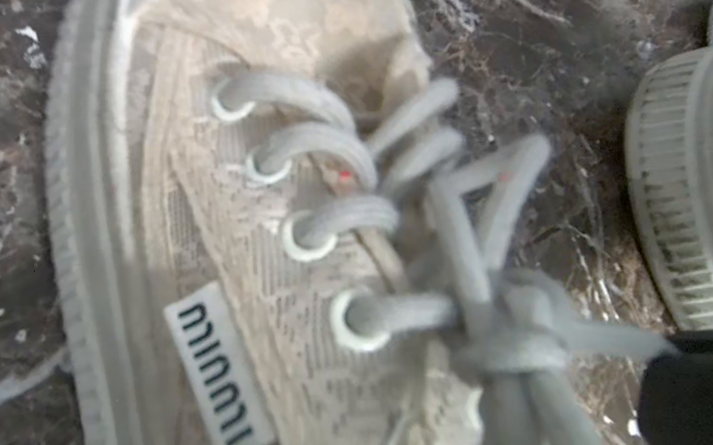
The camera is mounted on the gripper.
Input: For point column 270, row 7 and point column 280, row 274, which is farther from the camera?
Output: point column 270, row 7
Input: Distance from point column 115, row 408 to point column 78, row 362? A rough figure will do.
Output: 21mm
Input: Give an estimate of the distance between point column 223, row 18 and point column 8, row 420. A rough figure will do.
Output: 98mm
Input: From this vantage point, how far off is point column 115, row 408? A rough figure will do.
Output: 92mm
